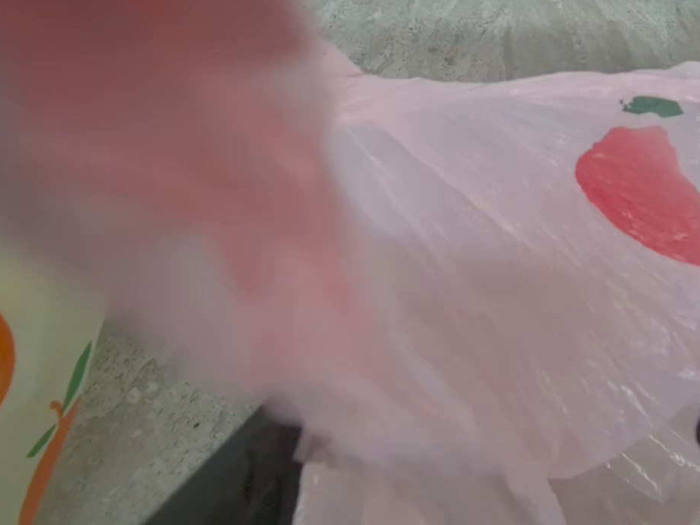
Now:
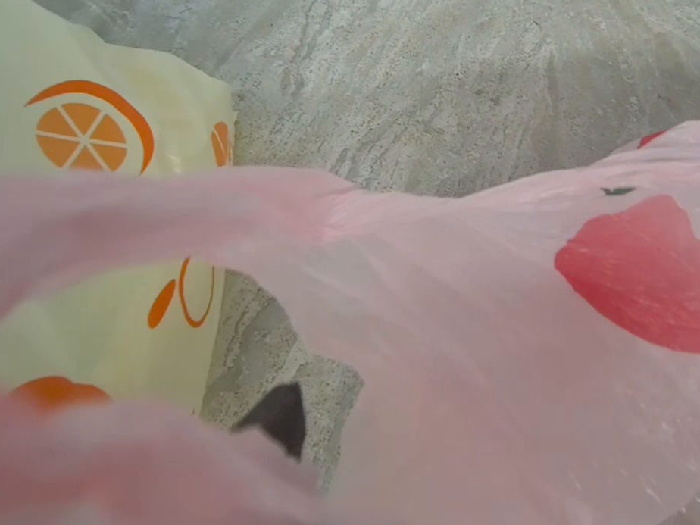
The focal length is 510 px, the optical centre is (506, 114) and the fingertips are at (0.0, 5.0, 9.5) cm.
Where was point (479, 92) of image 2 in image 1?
[432, 49]
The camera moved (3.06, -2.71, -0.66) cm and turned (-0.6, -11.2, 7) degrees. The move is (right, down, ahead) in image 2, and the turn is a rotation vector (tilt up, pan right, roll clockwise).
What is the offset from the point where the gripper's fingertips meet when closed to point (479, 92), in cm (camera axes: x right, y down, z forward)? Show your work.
In image 1: (432, 49)
Lens distortion: small
Corrected for the turn = (432, 49) rotated by (0.6, 11.2, -7) degrees = (524, 48)
Parallax in x = 524 - 479 = 45 px
Pixels from centre = 524 - 506 = 18 px
Depth = (focal length * move right - pixels from centre * move ahead) / parallax = (510 * 3.06 - 18 * (-0.66)) / 45 = (1560.6 - (-11.88)) / 45 = 1572.48 / 45 = 34.9 cm
Right of the camera = (x - centre x) * depth / focal length = (479 - 506) * 34.9 / 510 = -1.8 cm
Down from the camera = (y - centre y) * depth / focal length = (92 - 114) * 34.9 / 510 = -1.5 cm
From the fingertips = (right, down, depth) - fingertips = (-1.8, -1.5, 34.9) - (0.0, 5.0, 9.5) = (-1.8, -6.5, 25.4) cm
Between the fingers? no
